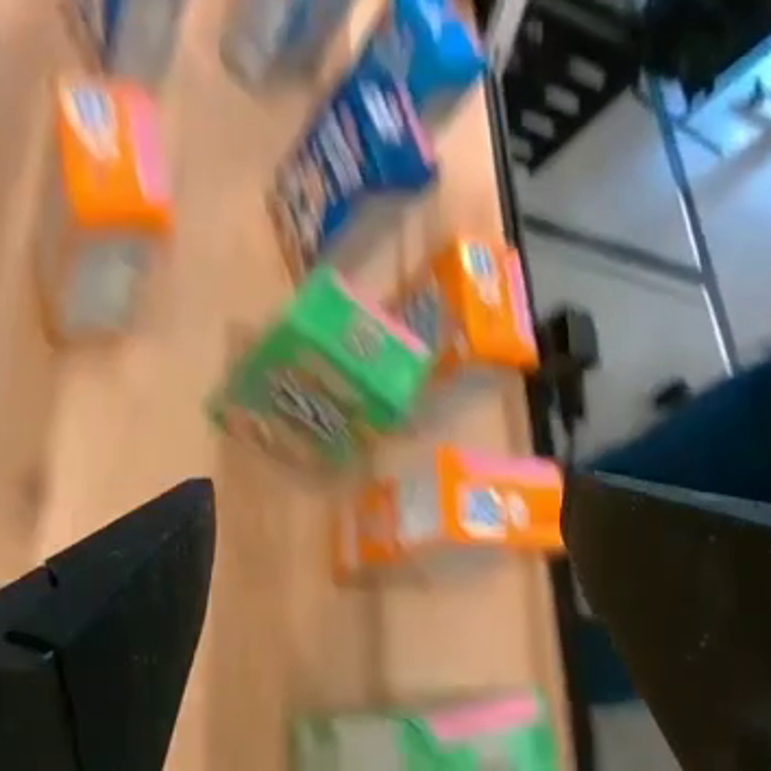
Prompt: how far till the fingertips are even with the blue box at pixel (356, 173)
(A) 316 mm
(B) 150 mm
(C) 666 mm
(D) 1401 mm
Response: A

Prompt: how far till the fingertips are even with the small green cardboard cereal box at pixel (486, 735)
(A) 197 mm
(B) 301 mm
(C) 129 mm
Response: C

Prompt: how far till the fingertips are even with the orange box at pixel (109, 218)
(A) 215 mm
(B) 844 mm
(C) 109 mm
(D) 426 mm
Response: A

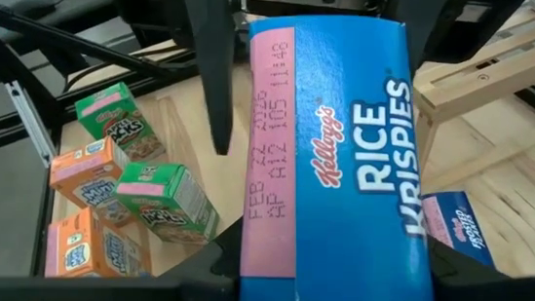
Prompt: how far till the fingertips are even with the orange box at pixel (91, 248)
(A) 143 mm
(B) 280 mm
Response: A

Prompt: how far till the fingertips are even with the small green cereal box at pixel (160, 193)
(A) 186 mm
(B) 40 mm
(C) 86 mm
(D) 404 mm
Response: A

